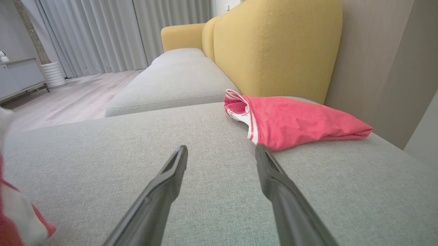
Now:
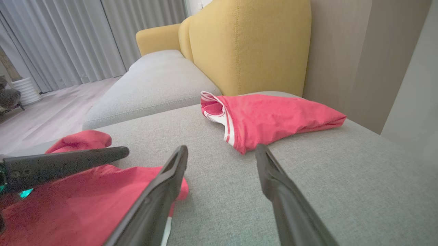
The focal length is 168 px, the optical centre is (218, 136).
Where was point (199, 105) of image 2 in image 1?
[221, 103]
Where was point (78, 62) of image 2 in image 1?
[104, 52]
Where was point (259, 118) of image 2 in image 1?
[283, 121]
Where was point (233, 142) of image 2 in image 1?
[256, 141]
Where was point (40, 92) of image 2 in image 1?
[65, 77]
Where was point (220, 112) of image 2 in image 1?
[243, 111]
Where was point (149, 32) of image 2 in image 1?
[173, 29]
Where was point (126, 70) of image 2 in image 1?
[147, 64]
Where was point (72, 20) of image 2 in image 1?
[102, 11]
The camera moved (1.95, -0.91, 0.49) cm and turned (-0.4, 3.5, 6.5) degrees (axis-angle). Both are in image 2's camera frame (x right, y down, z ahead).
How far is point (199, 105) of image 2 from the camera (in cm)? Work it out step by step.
Match in image 1: (221, 103)
Lens distortion: small
Corrected for the turn = (221, 103) rotated by (0.4, -3.5, -6.5) degrees = (207, 102)
Shift in x = 207 - 199 = 8 px, too small to triangulate
Depth by eye ≈ 46.9 cm
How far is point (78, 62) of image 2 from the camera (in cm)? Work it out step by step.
Match in image 1: (104, 52)
Lens distortion: small
Corrected for the turn = (104, 52) rotated by (0.4, -3.5, -6.5) degrees = (78, 61)
Shift in y = 61 - 62 = -1 px, too small to triangulate
Depth by eye ≈ 308.8 cm
